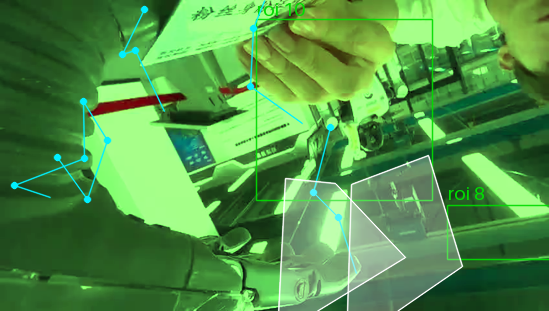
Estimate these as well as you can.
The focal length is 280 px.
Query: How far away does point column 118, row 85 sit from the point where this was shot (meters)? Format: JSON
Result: {"result_m": 2.42}
